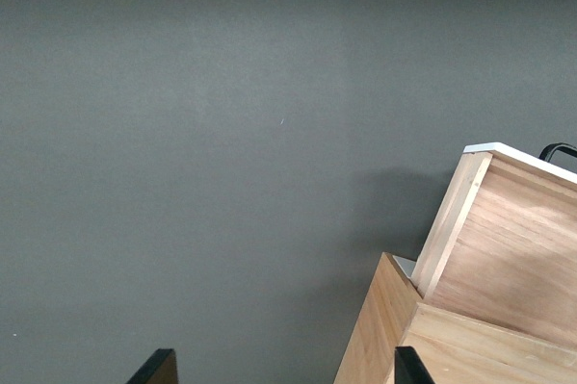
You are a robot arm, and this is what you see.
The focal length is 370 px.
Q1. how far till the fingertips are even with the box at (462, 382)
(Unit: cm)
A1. 23.8 cm ahead.

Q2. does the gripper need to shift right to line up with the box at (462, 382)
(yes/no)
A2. Yes.

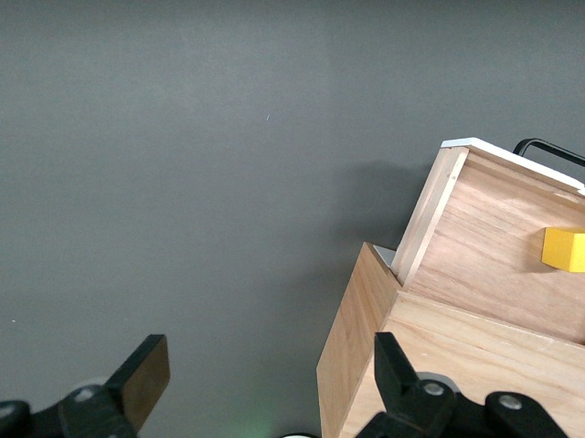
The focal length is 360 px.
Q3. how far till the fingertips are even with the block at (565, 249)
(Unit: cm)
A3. 27.3 cm ahead.

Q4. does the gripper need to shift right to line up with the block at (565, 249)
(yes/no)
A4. Yes.

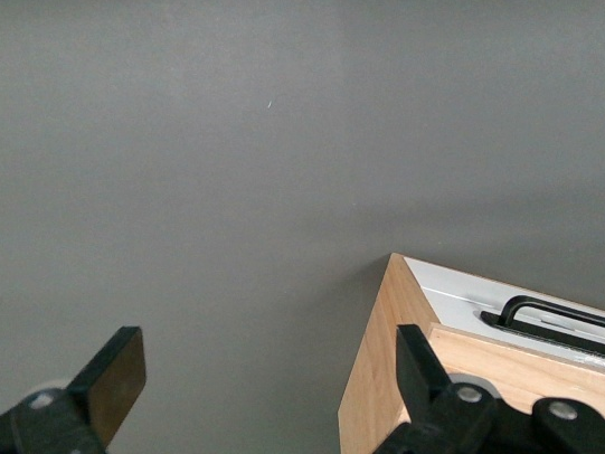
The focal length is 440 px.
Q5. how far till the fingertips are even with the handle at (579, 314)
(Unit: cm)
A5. 25.0 cm ahead.

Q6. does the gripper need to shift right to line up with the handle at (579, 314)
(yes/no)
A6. Yes.

